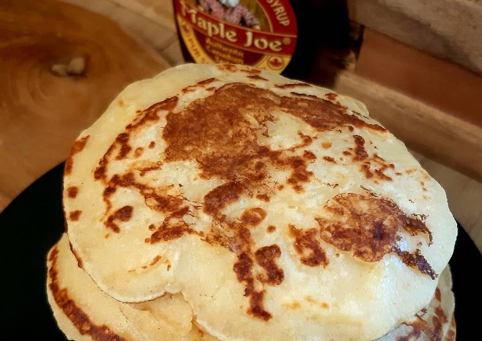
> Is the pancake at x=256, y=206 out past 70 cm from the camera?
no
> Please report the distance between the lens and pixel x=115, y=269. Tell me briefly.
That's 31.1 cm.
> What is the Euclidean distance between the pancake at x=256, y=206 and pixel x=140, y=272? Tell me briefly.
5.2 cm or so.
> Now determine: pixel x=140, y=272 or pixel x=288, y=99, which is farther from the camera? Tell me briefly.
Pixel x=288, y=99 is the more distant one.
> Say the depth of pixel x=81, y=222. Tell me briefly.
33.0 cm, roughly.
